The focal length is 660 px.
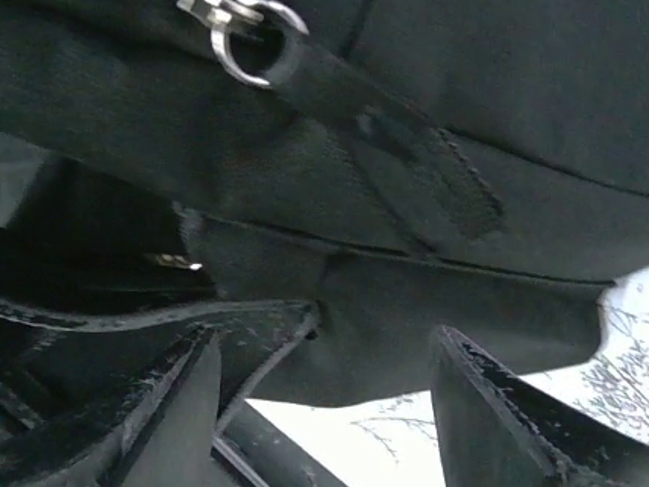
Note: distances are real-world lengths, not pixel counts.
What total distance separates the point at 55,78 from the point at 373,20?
5.2 centimetres

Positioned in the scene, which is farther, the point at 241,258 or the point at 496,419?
the point at 241,258

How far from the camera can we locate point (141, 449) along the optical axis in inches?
3.43

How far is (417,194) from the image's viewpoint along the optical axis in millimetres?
121

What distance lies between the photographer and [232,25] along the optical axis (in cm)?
9.5

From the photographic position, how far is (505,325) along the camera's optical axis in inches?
8.49

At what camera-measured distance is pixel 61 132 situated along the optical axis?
9.9 cm

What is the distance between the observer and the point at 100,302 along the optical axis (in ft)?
0.52

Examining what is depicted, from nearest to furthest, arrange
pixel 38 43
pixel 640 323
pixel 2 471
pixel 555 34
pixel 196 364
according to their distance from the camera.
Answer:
pixel 2 471
pixel 38 43
pixel 196 364
pixel 555 34
pixel 640 323

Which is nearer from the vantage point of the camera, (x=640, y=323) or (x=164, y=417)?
(x=164, y=417)

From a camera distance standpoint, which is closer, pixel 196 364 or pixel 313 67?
pixel 313 67

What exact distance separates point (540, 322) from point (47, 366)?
0.515 ft

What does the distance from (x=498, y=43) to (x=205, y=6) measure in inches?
2.85

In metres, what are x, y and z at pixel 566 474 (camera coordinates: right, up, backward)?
(0.025, -0.024, -0.067)

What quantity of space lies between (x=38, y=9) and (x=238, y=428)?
32.1 cm

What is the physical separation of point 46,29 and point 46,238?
10.2cm

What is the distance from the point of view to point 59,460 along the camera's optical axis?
72 mm

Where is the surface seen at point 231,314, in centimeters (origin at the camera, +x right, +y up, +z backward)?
(-2.6, -2.0, -18.1)

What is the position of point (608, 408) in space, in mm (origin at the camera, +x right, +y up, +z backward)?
(104, -60, -236)

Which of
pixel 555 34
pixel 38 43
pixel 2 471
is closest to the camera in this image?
pixel 2 471

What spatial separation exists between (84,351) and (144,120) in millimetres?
76

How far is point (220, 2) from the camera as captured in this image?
8.9cm

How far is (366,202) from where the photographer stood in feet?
0.42
